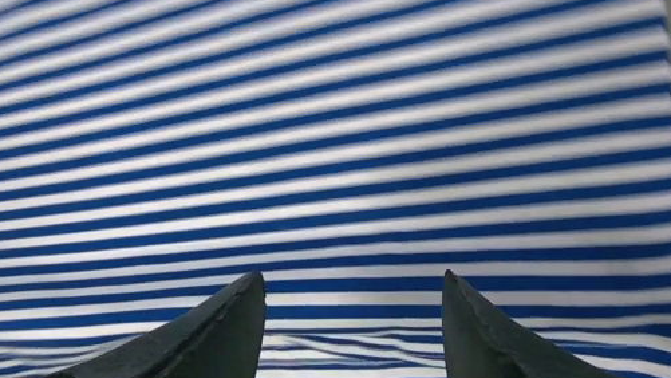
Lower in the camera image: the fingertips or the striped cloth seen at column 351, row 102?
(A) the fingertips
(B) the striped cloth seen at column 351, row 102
A
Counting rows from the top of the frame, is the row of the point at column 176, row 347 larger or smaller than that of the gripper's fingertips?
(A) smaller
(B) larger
B
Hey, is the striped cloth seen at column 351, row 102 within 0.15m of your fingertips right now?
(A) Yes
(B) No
A
